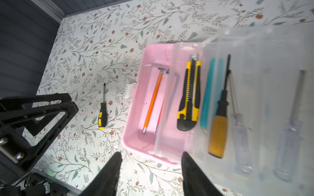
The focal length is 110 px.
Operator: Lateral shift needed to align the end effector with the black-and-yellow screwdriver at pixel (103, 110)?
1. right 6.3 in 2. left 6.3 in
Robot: 2
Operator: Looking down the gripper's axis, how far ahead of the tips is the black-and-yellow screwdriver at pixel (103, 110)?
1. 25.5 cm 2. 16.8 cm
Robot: 1
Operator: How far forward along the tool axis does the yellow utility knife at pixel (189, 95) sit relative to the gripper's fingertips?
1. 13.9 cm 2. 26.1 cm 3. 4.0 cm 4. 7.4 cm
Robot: 1
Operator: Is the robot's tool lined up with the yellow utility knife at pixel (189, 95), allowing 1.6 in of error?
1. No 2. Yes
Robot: 1
